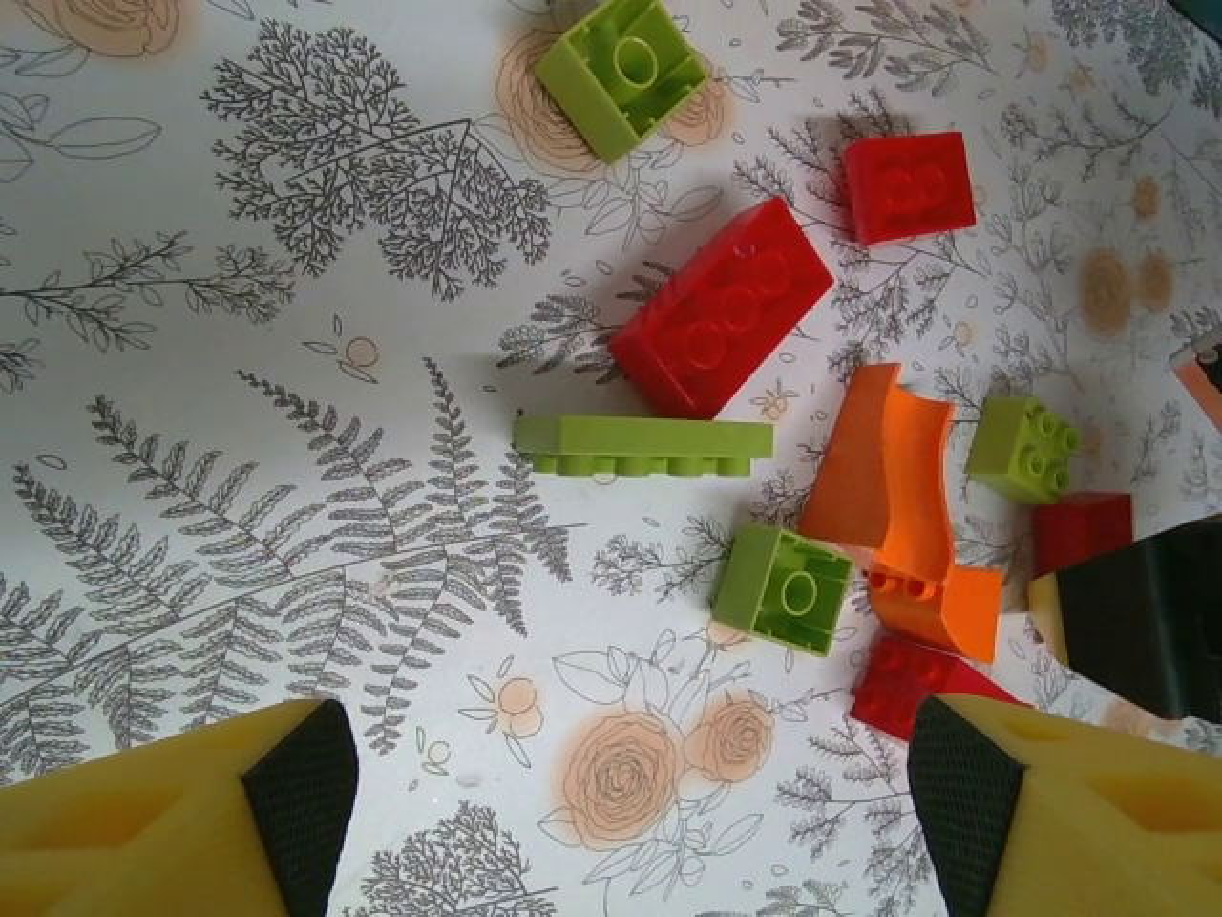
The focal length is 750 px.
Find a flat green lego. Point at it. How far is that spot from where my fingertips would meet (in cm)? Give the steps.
Where the fingertips would meet: pixel (631, 732), depth ≈ 9.4 cm
Flat green lego: pixel (642, 444), depth ≈ 18.4 cm
Ahead = object depth - fingertip depth = 18.4 - 9.4 = 9.0 cm
Right of the fingertips ≈ 0.4 cm
Down from the fingertips ≈ -3.8 cm
Straight-line distance = sqrt(ahead^2 + right^2 + down^2) = sqrt(9.0^2 + 0.4^2 + (-3.8)^2) = 9.8 cm
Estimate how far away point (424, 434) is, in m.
0.19
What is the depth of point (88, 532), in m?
0.16
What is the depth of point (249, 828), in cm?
7.0
